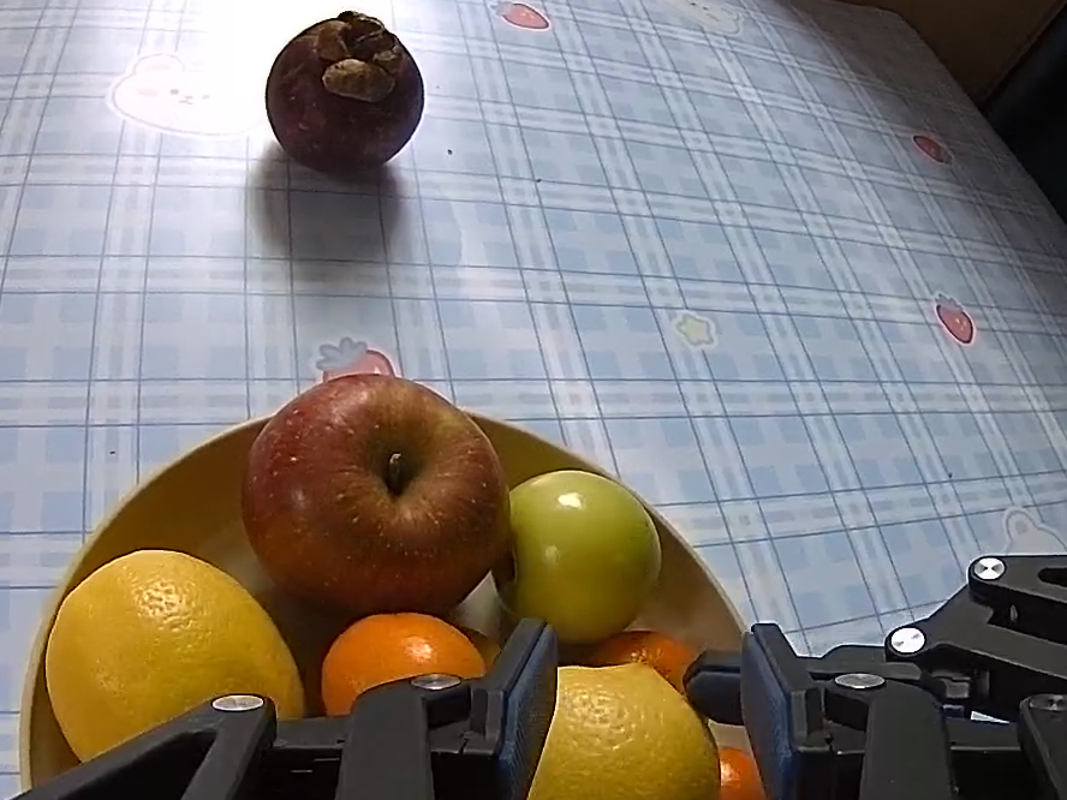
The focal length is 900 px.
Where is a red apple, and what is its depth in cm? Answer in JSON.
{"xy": [373, 485], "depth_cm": 19.4}
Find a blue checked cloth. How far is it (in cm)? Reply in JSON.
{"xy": [713, 236], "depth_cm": 39.1}
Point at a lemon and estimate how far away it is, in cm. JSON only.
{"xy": [159, 632], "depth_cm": 15.9}
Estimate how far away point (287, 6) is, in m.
0.364
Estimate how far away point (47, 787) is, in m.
0.067
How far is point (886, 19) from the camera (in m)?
0.647
